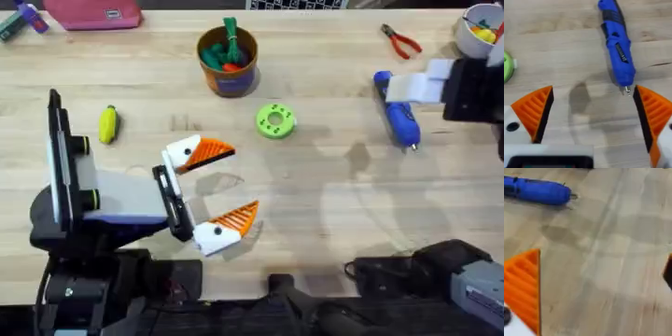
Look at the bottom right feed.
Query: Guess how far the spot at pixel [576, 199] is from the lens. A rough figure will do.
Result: 0.64 meters
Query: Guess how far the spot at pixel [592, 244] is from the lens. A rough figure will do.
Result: 0.51 meters
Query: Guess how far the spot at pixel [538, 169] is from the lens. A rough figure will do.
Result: 0.76 meters
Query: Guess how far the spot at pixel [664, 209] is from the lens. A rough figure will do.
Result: 0.67 meters
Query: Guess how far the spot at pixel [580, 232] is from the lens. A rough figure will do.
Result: 0.53 meters
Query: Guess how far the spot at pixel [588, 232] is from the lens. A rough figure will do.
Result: 0.54 meters
